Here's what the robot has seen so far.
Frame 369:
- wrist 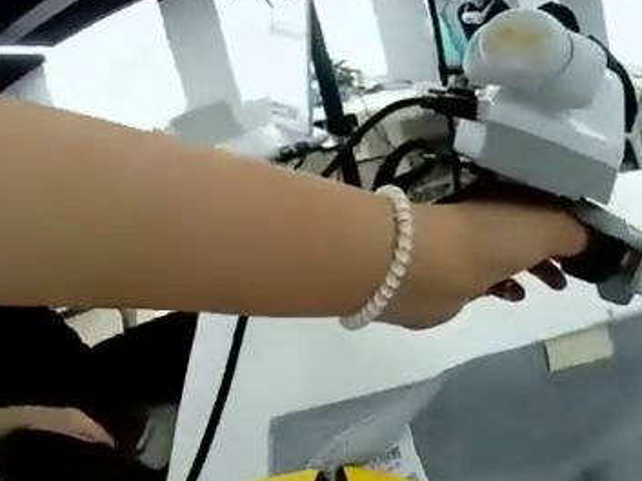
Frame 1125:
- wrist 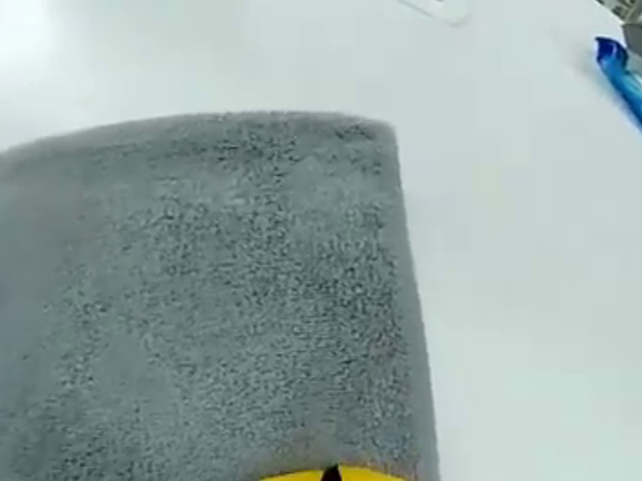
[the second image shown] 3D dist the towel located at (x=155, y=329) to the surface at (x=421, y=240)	11.1 cm
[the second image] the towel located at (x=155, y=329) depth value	12.1 cm
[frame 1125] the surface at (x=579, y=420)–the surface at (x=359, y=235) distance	13.1 cm
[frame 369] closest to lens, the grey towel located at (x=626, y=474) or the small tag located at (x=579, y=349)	the grey towel
